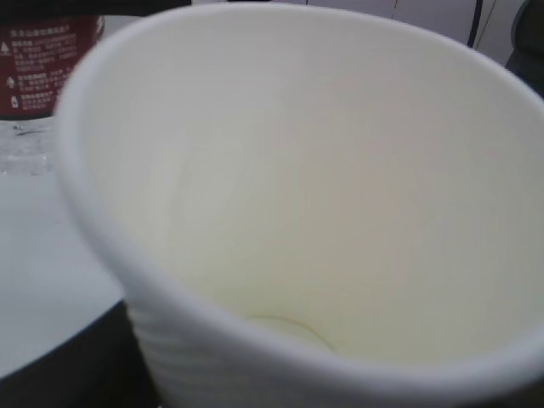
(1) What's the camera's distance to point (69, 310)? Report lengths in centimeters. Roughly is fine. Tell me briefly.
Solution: Relative to the camera, point (69, 310) sits at a depth of 24 cm.
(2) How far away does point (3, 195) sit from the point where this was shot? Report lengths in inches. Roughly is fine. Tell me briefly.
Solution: From where the picture was taken, point (3, 195) is about 12 in away.
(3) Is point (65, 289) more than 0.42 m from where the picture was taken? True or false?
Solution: False
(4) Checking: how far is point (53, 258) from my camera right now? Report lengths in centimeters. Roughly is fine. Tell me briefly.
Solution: Relative to the camera, point (53, 258) sits at a depth of 26 cm.
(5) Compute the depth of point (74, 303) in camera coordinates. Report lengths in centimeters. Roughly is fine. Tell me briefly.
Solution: Point (74, 303) appears at a camera distance of 24 cm.
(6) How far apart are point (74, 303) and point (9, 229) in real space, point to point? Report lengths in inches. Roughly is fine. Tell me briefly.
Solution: As the crow flies, point (74, 303) to point (9, 229) is 3 in.
